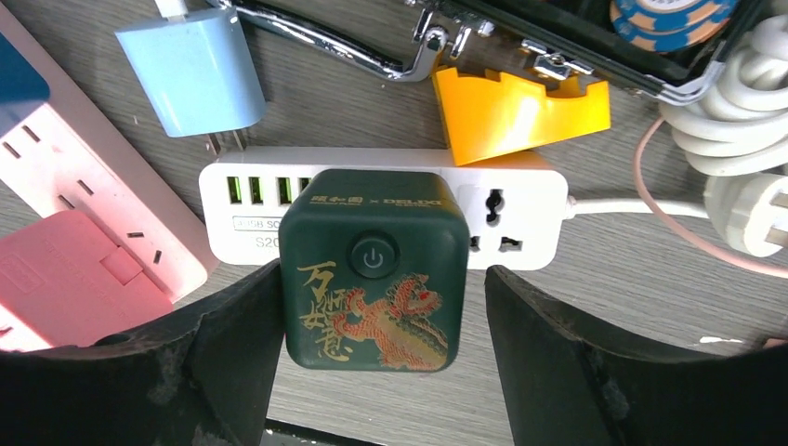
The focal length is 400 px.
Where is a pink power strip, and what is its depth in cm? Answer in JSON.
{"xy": [72, 167], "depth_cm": 17.0}
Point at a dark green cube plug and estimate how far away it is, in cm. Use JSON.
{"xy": [373, 228], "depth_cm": 11.0}
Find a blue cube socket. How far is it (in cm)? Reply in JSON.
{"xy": [190, 58], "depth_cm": 14.8}
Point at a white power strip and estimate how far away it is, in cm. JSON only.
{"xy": [256, 180], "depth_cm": 17.2}
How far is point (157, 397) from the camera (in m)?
0.066
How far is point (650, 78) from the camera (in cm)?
14.8
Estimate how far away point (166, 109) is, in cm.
15.9
